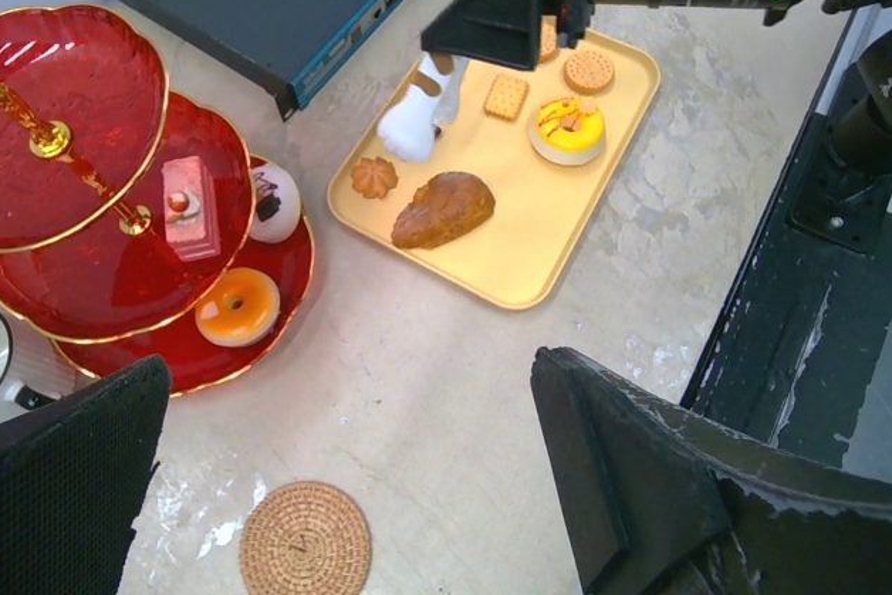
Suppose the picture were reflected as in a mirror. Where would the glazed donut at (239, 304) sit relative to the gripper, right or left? right
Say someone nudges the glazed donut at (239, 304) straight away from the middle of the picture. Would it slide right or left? left
